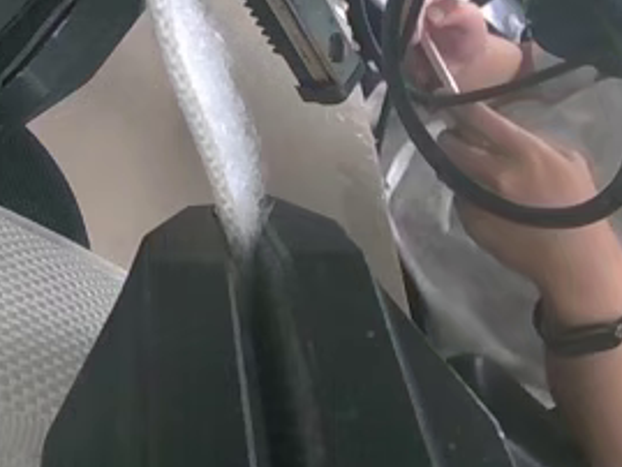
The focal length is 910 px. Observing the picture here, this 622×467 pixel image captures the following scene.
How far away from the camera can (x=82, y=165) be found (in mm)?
219

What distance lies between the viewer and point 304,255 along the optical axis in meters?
0.08

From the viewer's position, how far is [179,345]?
67 millimetres

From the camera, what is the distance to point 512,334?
88.4cm

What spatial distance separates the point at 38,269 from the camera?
0.11 m

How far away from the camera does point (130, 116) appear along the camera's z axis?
0.804 ft

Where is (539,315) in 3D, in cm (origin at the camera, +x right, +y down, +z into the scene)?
(17.9, 6.4, 77.3)

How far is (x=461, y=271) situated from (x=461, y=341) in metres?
0.07

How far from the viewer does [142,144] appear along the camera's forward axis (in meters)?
0.24

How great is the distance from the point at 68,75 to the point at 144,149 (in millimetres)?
102

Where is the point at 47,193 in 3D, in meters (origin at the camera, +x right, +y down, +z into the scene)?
(-0.049, -0.008, 0.167)

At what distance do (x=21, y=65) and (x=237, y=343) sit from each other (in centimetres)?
8.2

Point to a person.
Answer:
(616,223)

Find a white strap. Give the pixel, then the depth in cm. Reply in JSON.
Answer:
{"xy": [188, 40], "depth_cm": 8.7}

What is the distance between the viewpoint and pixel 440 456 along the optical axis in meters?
0.06
